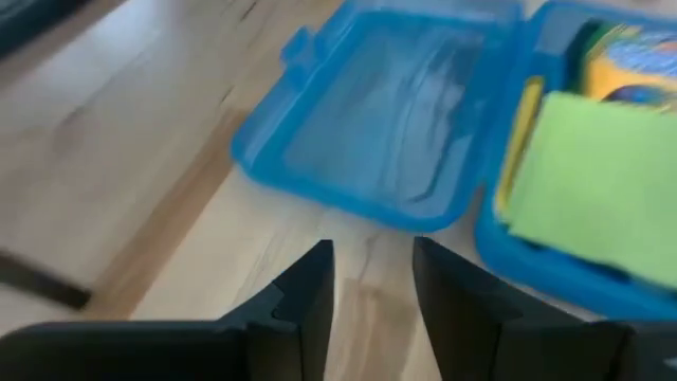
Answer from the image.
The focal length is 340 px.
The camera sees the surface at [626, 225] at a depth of 15.7 cm.
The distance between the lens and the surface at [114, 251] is 18.6 cm.
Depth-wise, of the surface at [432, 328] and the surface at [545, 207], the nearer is the surface at [432, 328].
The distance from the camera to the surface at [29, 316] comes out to 16.7 cm.
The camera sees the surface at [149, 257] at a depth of 18.5 cm.
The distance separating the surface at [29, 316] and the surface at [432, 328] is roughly 19.5 cm.
